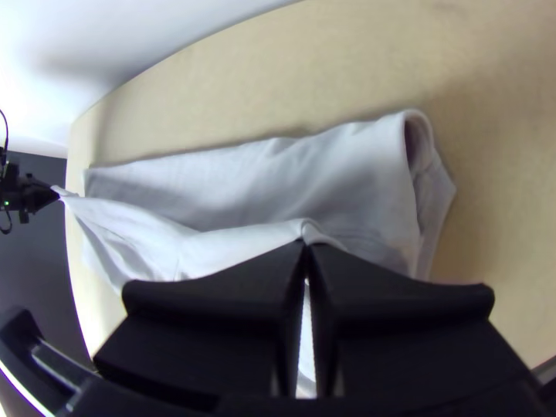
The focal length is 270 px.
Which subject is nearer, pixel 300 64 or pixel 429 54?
pixel 429 54

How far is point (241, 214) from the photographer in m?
0.224

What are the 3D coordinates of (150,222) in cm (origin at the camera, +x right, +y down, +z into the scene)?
(-14.5, 1.9, 27.7)

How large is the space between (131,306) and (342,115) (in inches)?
7.25

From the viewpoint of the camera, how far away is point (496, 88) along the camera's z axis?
12.3 cm

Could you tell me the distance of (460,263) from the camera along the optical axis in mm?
146

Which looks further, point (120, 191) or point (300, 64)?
point (120, 191)

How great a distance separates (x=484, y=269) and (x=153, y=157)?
0.358 m

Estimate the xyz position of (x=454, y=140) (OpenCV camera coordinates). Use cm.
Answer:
(11.7, -4.3, 14.5)

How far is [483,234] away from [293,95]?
0.182 metres

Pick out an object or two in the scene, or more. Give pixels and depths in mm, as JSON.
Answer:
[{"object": "t-shirt", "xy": [262, 178], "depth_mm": 211}]

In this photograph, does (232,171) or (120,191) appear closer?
(232,171)

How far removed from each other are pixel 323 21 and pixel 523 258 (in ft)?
0.823

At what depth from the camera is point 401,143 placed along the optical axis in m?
0.147

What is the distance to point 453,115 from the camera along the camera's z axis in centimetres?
14.3

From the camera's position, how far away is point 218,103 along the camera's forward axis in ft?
0.820

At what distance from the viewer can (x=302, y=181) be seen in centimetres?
19.3

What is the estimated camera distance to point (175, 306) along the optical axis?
1.61 inches
